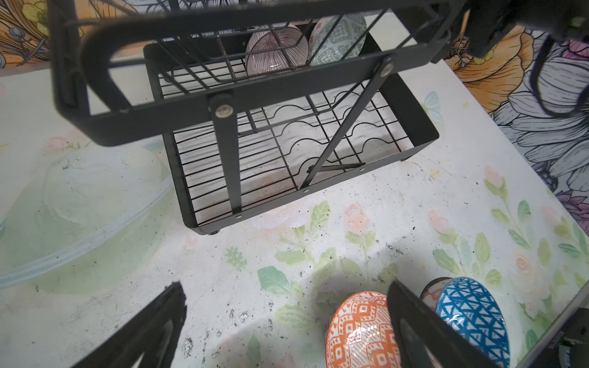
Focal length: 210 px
Q1. Up or down, and how much, to bring the fingers in line with the blue bowl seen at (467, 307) in the wrist camera picture? Tell me briefly.
A1. Target offset 7.4 inches down.

Q2. Give the horizontal offset in the image from the fingertips to the dish rack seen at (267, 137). Tell me briefly.
A2. About 1.2 inches to the left.

Q3. Looking at the gripper, is the blue bowl off to its left or its right? Tell me briefly.
A3. Going by the photo, right.

